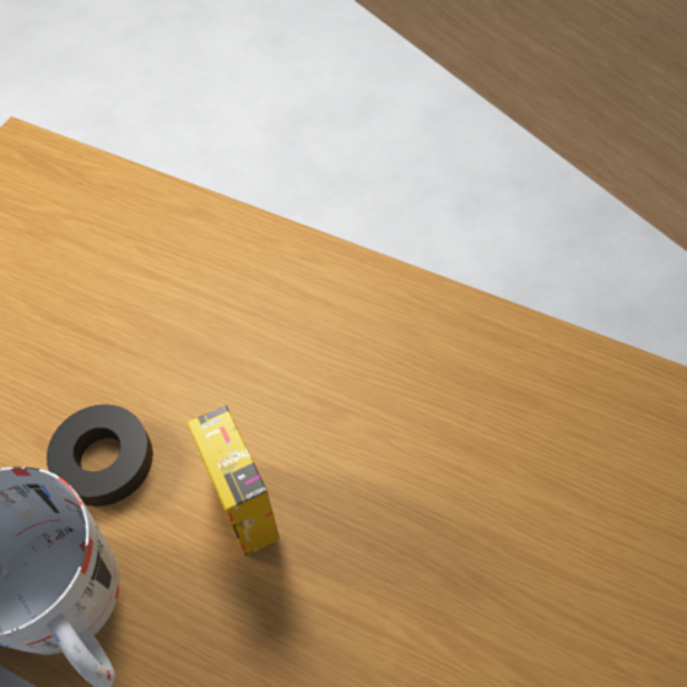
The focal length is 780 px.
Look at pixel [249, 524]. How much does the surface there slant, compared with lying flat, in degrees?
Approximately 90 deg.
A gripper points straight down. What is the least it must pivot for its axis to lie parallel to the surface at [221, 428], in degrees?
Approximately 90 deg.
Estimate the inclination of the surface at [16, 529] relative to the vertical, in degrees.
Approximately 5 deg.
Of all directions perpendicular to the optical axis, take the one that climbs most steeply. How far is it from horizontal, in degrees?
Approximately 31 deg.
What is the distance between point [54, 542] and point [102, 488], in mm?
Approximately 46 mm.
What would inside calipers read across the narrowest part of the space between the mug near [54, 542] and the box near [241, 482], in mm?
Approximately 68 mm.
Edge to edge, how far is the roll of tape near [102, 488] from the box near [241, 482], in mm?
Approximately 42 mm.
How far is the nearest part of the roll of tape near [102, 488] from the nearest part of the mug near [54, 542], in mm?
Approximately 15 mm.
